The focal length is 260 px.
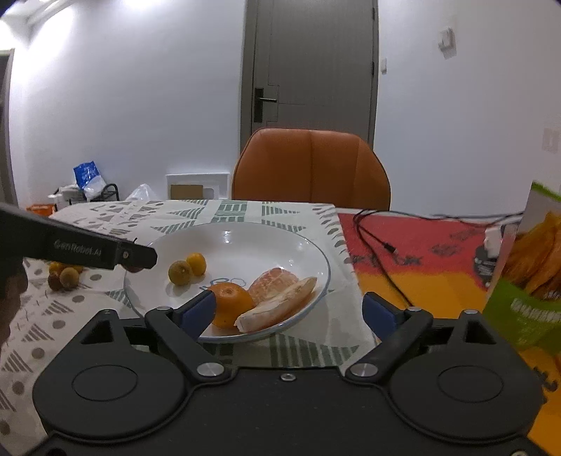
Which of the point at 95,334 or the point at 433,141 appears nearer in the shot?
the point at 95,334

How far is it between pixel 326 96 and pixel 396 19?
2.341 feet

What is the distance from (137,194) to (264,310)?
5.668 ft

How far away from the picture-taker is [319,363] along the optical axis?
0.189 m

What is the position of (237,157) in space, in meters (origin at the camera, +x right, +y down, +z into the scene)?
(-0.340, -0.497, 1.687)

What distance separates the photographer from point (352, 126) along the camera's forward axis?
161.5 centimetres

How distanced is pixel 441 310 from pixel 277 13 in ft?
6.158

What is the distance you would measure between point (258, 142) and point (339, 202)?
0.310 m

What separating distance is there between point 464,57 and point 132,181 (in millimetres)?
2132

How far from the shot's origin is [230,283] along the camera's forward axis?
0.721 ft

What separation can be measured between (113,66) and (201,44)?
0.729 meters

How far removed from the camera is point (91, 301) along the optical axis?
8.85 inches

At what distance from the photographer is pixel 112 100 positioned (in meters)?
1.454

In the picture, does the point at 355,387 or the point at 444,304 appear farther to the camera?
the point at 444,304

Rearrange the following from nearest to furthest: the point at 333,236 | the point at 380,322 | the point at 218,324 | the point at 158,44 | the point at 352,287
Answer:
the point at 380,322 → the point at 218,324 → the point at 352,287 → the point at 333,236 → the point at 158,44

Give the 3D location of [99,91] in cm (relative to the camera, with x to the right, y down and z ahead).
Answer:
(-145.4, -108.1, 140.5)

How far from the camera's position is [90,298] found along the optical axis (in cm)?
23.0

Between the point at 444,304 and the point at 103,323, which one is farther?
the point at 444,304

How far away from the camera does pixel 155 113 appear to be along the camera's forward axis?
153.4 cm

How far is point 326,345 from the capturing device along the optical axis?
0.677 ft

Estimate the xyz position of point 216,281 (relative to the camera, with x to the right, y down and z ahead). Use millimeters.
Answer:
(-79, 55, 281)

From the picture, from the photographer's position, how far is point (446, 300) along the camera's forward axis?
0.268 m

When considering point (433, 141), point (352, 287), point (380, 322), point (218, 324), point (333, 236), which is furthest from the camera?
point (433, 141)
